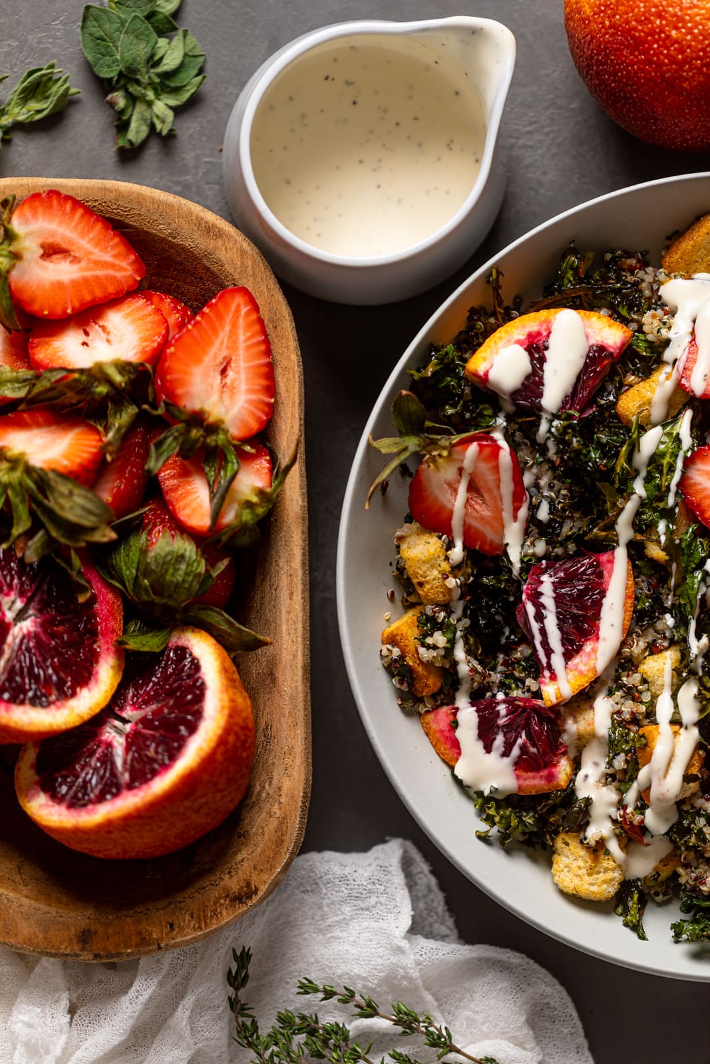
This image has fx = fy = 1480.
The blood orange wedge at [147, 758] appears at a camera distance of 396 mm.
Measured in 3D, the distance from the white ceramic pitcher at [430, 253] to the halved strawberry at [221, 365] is 71 mm.
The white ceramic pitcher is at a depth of 429 mm.
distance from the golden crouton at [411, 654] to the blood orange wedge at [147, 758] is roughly 86 mm
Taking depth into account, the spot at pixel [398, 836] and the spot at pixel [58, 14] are 285 mm apart.
